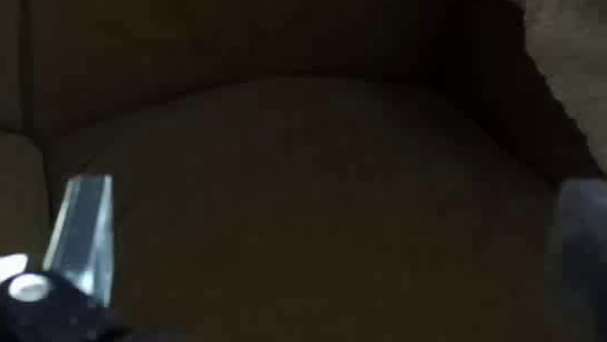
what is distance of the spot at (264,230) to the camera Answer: 843 millimeters.
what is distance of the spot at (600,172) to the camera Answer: 925 millimeters.
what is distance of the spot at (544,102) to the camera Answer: 946 millimeters.
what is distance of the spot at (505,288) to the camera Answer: 892 millimeters.
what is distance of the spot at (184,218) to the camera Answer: 832 millimeters.
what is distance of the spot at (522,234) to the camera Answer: 921 millimeters.
